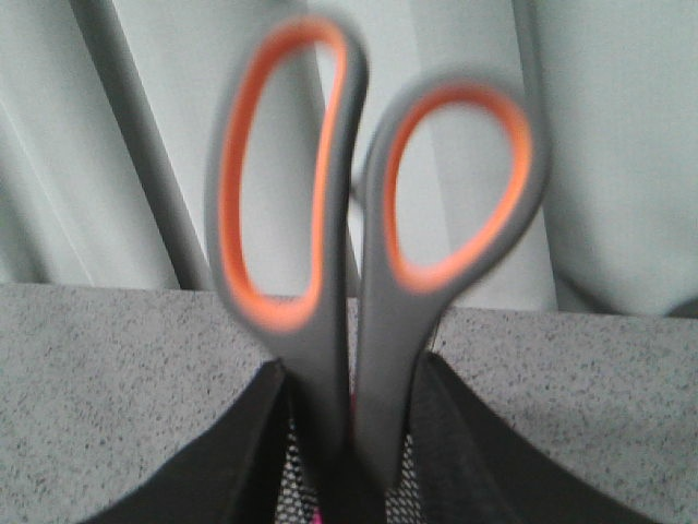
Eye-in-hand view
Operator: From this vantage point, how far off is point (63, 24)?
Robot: 34.6 centimeters.
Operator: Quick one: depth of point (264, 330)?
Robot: 11.3 centimeters.
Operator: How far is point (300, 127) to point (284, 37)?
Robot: 17.7 centimeters.
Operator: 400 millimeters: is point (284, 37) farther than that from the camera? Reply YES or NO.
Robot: NO.
